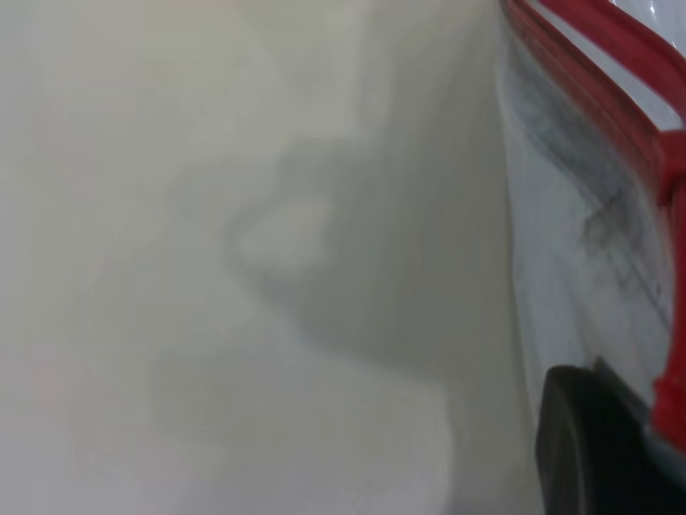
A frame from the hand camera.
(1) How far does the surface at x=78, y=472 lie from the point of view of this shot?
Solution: 239 mm
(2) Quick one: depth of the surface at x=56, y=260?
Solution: 280 mm
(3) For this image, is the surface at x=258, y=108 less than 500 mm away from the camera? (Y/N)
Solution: Y
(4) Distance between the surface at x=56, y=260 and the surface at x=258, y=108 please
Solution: 111 mm
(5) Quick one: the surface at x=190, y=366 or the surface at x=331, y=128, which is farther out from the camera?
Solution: the surface at x=331, y=128
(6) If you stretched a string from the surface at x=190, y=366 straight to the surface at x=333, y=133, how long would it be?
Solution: 120 mm
